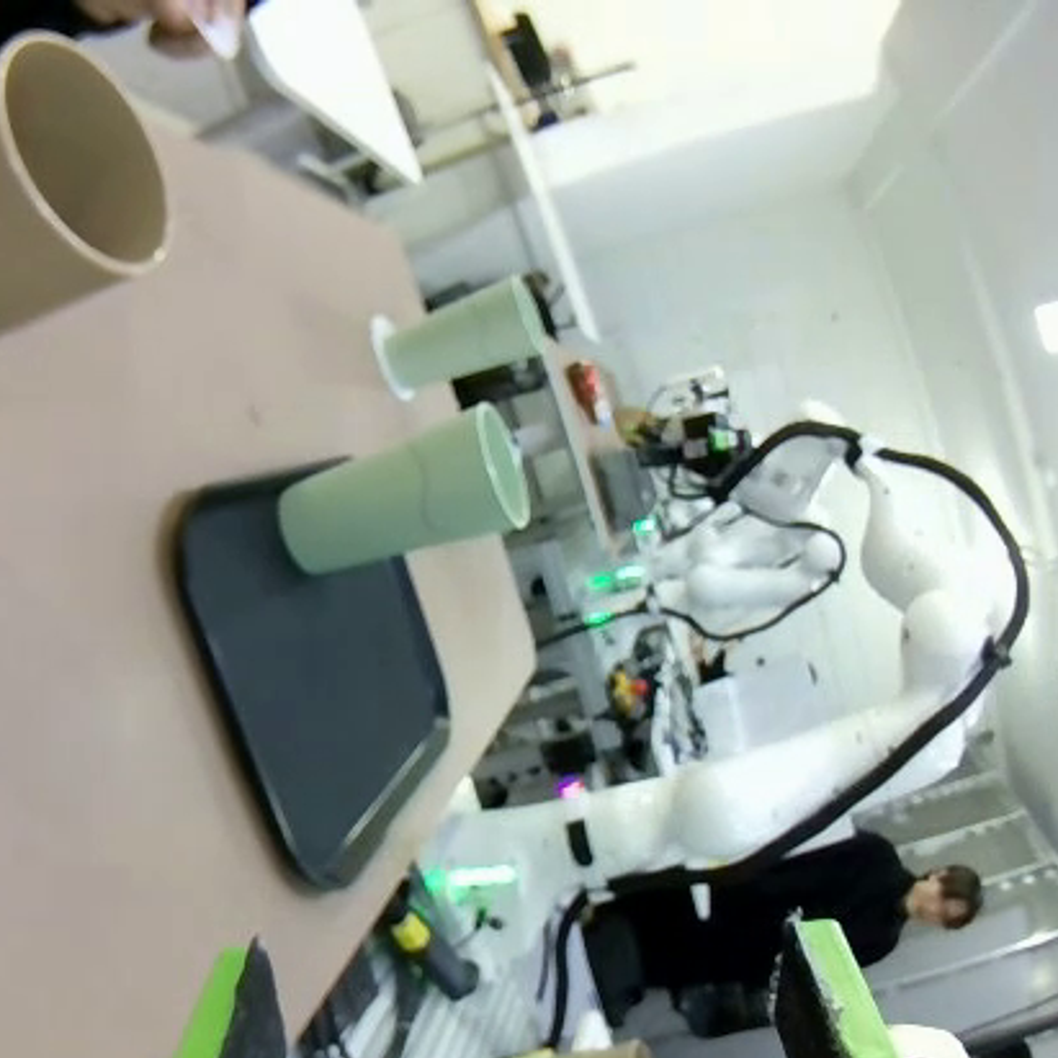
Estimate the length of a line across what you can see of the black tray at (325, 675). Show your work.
True size: about 26.2 cm
Edge pixels: (252, 480), (388, 827)
Size in pixels = sqrt((388 - 252)^2 + (827 - 480)^2) = 373 px
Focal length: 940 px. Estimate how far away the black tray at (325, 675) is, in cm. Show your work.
Depth = focal length * true size / size in pixels = 940 * 26.2 / 373 = 66.0 cm
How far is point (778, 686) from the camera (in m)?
2.804
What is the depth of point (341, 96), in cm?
110.9
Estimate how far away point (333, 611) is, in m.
0.687
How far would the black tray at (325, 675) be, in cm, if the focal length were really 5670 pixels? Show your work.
Depth = focal length * true size / size in pixels = 5670 * 26.2 / 373 = 398.3 cm
